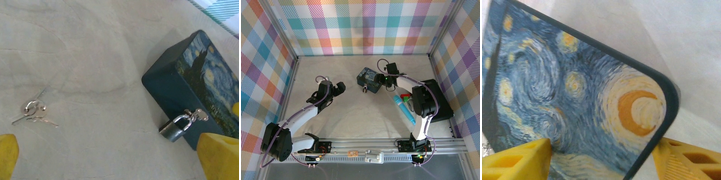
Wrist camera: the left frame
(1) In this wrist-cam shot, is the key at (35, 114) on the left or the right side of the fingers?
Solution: left
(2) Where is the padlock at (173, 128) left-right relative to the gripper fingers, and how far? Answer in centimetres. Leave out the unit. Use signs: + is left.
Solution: -10.3
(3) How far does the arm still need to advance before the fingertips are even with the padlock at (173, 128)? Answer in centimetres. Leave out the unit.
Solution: 14.3
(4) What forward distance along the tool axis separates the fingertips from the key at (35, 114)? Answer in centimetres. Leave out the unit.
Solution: 9.8
